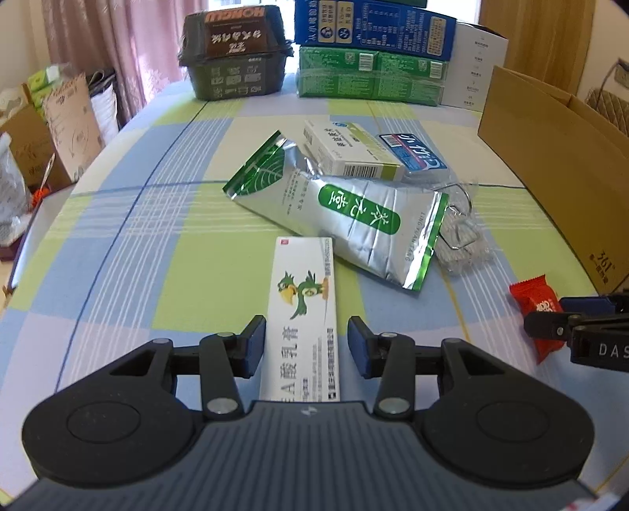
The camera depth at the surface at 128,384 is 59 mm.
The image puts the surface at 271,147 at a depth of 274 mm.
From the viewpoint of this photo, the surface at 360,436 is 51 mm away.
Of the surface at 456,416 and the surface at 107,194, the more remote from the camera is the surface at 107,194.
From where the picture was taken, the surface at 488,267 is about 219 mm away.
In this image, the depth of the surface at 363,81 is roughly 437 mm.
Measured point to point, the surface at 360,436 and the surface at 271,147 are 267 mm apart.
